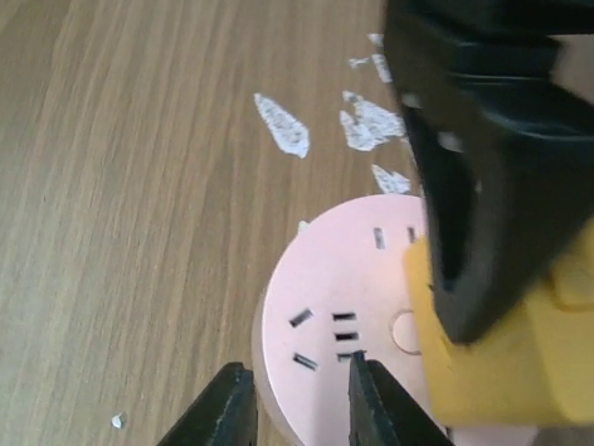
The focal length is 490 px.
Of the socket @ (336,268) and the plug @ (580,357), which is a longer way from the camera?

the socket

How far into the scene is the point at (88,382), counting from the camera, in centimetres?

around 17 cm

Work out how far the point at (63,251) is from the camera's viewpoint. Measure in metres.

around 0.18 m

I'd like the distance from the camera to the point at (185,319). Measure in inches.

around 7 in

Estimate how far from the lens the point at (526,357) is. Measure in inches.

around 4 in

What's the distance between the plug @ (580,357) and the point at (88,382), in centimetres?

around 15 cm

